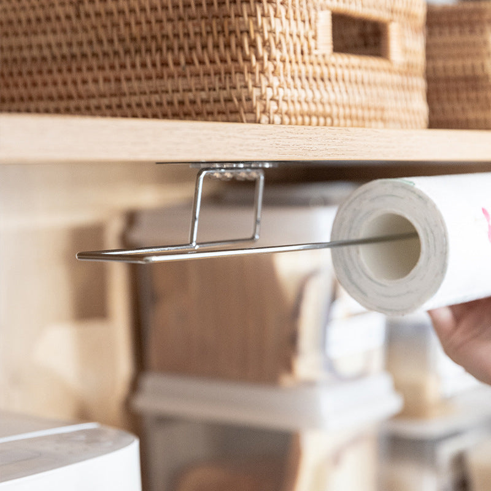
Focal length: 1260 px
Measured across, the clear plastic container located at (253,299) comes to 22 cm.
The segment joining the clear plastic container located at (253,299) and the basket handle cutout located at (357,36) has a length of 25 cm.
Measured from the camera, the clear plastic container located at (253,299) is 109 cm away.
